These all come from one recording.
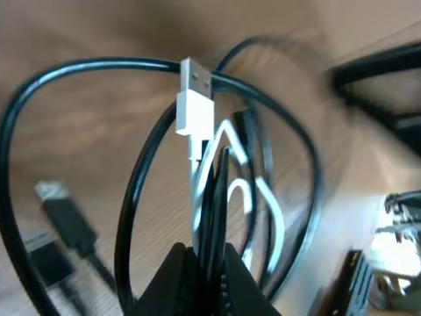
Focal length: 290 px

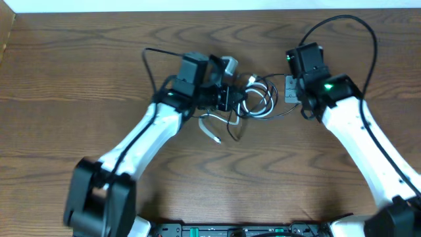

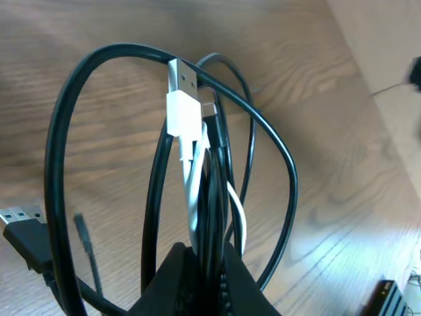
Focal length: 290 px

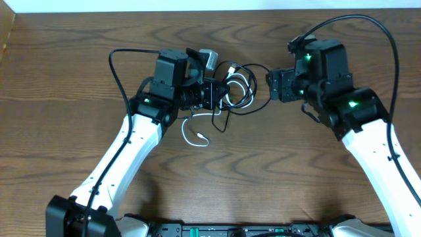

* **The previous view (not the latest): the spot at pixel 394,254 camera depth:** 61.2 cm
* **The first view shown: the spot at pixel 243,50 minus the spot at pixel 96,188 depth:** 20.9 cm
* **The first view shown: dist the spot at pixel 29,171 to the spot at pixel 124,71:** 13.5 cm
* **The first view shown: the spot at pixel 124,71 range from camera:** 28.8 cm
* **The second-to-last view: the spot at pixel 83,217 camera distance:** 26.6 cm
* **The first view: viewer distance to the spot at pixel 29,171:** 21.0 cm
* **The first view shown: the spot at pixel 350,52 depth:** 73.2 cm
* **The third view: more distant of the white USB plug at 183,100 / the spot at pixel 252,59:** the spot at pixel 252,59
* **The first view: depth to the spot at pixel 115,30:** 29.2 cm
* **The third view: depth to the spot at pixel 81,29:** 31.9 cm
